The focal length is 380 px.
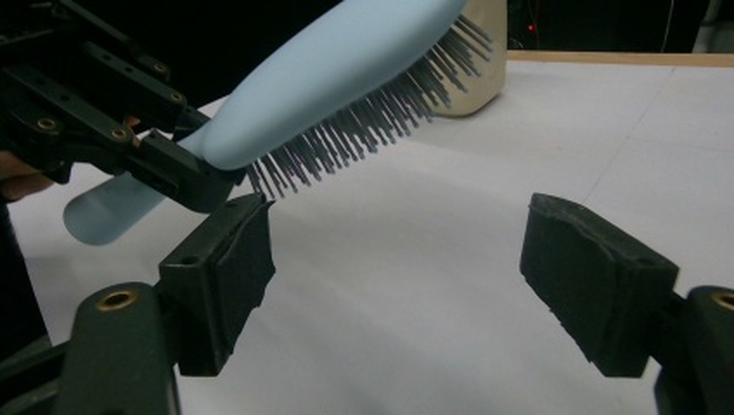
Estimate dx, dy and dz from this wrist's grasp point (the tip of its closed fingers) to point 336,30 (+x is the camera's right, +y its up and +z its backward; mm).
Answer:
(-18, 64, -8)

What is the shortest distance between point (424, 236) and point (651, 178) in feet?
0.470

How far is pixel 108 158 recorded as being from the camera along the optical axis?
149mm

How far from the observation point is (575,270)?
0.078 meters

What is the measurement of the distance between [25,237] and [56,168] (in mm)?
256

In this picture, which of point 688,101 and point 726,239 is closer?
point 726,239

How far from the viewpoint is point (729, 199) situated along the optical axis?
20.2 centimetres

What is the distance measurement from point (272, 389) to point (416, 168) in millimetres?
186

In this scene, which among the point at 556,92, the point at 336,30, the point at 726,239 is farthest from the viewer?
the point at 556,92

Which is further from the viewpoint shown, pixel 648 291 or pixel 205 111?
pixel 205 111

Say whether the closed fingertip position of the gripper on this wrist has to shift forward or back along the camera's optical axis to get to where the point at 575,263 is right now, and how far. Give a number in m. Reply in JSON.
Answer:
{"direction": "back", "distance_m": 0.034}

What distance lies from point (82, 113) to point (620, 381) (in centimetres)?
23.0

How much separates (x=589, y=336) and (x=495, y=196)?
0.178 meters

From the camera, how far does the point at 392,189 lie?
27.5 centimetres

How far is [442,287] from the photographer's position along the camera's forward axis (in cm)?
19.3

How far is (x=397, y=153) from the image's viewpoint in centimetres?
31.8

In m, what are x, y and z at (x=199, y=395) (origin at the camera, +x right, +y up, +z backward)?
(-0.076, -0.086, -0.171)

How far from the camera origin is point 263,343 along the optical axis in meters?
0.187

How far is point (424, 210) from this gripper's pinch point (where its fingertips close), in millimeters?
139

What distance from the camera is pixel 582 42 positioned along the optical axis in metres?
1.516

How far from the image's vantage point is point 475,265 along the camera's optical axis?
0.201 meters

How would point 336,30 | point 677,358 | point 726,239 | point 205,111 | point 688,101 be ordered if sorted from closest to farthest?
point 677,358 < point 336,30 < point 726,239 < point 688,101 < point 205,111

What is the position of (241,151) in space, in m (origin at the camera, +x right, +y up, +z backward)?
(-0.045, 0.020, -0.135)

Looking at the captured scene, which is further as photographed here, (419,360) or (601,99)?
(601,99)

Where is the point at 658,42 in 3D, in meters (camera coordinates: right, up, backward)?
(1.020, 0.576, -1.303)

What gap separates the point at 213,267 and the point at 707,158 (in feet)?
0.966

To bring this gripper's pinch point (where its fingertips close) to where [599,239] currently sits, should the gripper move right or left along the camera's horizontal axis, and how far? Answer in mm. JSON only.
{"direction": "right", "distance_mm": 37}
